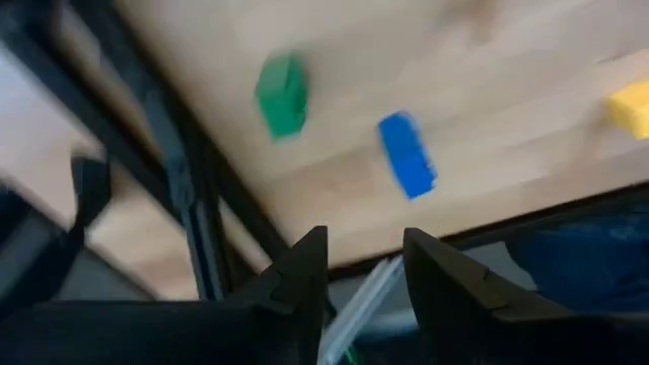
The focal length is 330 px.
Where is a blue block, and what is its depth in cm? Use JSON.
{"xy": [407, 153], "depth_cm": 22.2}
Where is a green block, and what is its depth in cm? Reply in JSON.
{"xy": [282, 95], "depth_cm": 18.8}
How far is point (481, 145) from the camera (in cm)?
28.7
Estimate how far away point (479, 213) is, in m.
0.338
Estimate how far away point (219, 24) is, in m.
0.221
